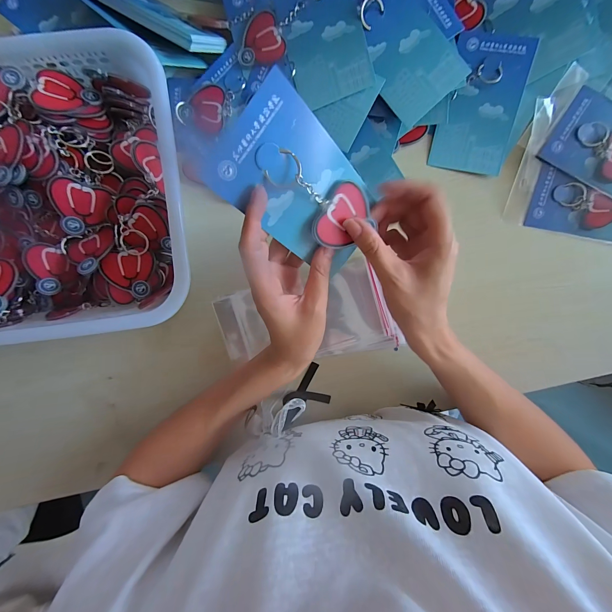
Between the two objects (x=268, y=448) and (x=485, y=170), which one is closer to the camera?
(x=268, y=448)

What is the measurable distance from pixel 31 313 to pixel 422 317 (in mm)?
402

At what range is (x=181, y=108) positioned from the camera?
0.320 metres

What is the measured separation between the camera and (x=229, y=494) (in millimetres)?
217

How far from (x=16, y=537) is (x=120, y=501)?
639mm

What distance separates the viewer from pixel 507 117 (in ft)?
1.035

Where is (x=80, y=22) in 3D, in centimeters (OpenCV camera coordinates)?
(-24.2, -30.4, 30.6)

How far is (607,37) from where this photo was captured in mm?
299

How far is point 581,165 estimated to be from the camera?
0.313 metres

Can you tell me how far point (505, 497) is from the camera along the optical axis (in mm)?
186

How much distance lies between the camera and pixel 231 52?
0.316m

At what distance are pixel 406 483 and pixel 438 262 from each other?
164mm

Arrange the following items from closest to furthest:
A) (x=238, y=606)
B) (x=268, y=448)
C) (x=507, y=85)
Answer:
(x=238, y=606)
(x=268, y=448)
(x=507, y=85)

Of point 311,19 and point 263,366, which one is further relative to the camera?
point 311,19

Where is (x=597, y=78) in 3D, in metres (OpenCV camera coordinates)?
(0.312, -0.243, 0.305)

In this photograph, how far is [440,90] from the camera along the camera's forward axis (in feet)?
0.979

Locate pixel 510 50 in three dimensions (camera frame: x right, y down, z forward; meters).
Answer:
(0.218, -0.273, 0.304)

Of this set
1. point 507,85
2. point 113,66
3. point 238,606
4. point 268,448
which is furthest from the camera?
point 507,85

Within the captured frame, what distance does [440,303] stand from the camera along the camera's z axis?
0.229 meters

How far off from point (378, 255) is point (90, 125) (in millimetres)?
311

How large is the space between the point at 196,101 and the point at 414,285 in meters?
0.310

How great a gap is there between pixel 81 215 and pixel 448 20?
1.406 ft

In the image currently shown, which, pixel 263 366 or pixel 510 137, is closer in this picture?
pixel 263 366
